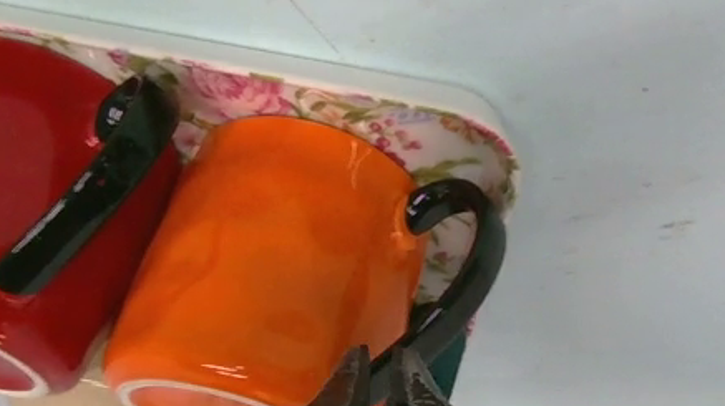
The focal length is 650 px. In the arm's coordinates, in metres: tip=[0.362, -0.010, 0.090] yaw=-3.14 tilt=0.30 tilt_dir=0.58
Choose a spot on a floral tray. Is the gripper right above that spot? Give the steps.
Floral tray: pixel (425, 135)
Going straight down, the gripper lands at: (429, 178)
Offset right in the picture ≈ -0.005 m
Offset up in the picture ≈ -0.006 m, after correcting for the viewing angle (in raw pixels, the point is above the landing spot)
Picture right, in the arm's axes = (cos(yaw), sin(yaw)) = (cos(-3.14), sin(-3.14)) = (-1.000, -0.002)
Picture up, in the arm's axes = (-sin(yaw), cos(yaw)) = (0.002, -1.000)
Move = offset right × picture right + offset up × picture up = -0.005 × (-1.000, -0.002) + (-0.006) × (0.002, -1.000) = (0.005, 0.006) m
Target = tip + move = (0.362, -0.010) + (0.005, 0.006) = (0.367, -0.004) m
Distance to move = √(0.005² + 0.006²) = 0.008 m
Lined up (within 0.02 m)? 0.008 < 0.02, so yes
